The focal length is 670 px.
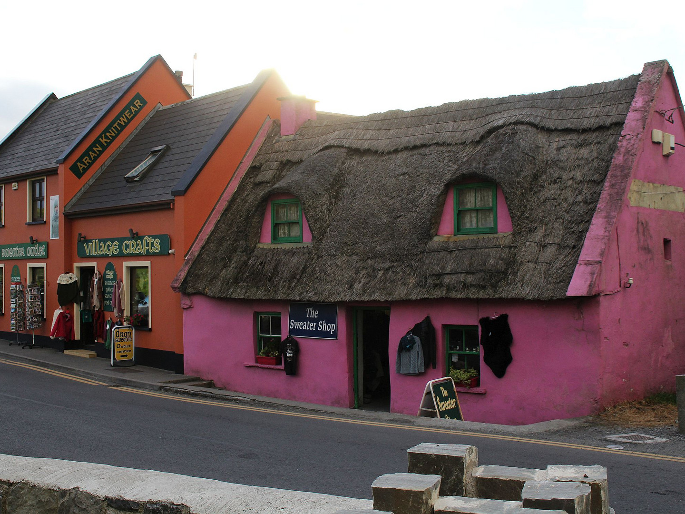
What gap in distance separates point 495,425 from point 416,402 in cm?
272

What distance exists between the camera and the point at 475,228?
1322 centimetres

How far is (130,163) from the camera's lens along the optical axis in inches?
832

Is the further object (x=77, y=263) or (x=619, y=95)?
(x=77, y=263)

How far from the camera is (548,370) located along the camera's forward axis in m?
11.8

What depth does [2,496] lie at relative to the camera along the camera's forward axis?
481 cm

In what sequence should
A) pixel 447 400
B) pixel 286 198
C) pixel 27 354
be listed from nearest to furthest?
pixel 447 400
pixel 286 198
pixel 27 354

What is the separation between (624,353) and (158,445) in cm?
798

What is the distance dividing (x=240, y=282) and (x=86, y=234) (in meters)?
7.26

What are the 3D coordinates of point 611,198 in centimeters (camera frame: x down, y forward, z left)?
(-102, 1168, -468)

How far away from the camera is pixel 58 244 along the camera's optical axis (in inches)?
837

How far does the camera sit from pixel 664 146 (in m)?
13.3

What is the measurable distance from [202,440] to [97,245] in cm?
1215

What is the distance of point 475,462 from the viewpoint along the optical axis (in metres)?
4.06

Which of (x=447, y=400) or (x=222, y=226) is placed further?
(x=222, y=226)

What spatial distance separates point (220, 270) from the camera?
16674 millimetres

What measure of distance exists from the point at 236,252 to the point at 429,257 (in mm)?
5552

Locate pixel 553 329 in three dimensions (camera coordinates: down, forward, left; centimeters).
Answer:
(126, 1170, -368)

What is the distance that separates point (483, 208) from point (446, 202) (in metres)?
0.83

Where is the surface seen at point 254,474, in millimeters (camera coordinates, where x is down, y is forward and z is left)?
(2488, 7688, 1011)

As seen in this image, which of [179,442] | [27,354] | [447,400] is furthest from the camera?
[27,354]

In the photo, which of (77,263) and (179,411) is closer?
(179,411)

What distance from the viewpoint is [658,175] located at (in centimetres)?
1329
